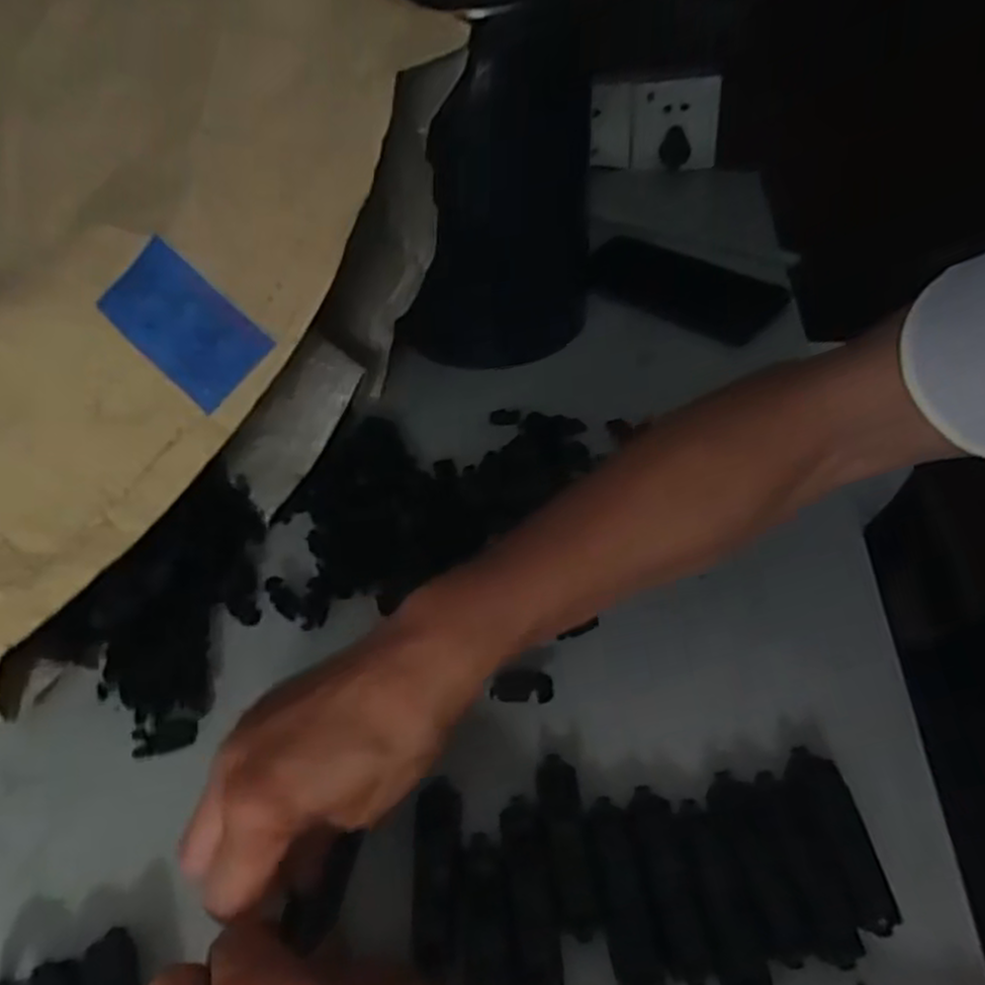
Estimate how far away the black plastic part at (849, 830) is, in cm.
31.9
